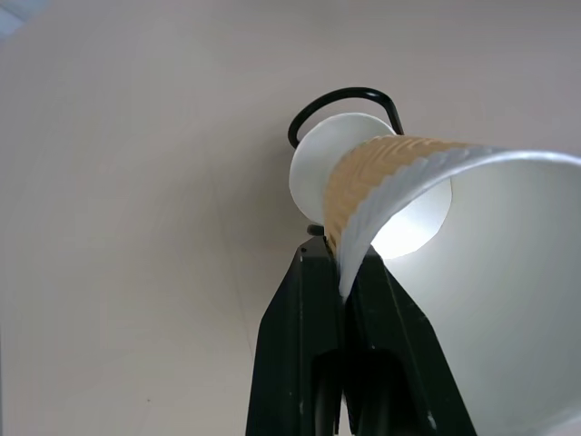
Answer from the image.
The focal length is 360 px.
Please determine whether the spot at <381, 282> is closer to the camera than the spot at <223, 299>.
=> Yes.
Is distance camera to the spot at <224, 259> smaller than 90 cm?
=> Yes.
How much further from the camera does the spot at <159, 416> appear to be than the spot at <398, 139>?
=> Approx. 26.6 cm.
Tell me which of the spot at <353, 308> and the spot at <240, 273> sits nearer to the lens.
=> The spot at <353, 308>.
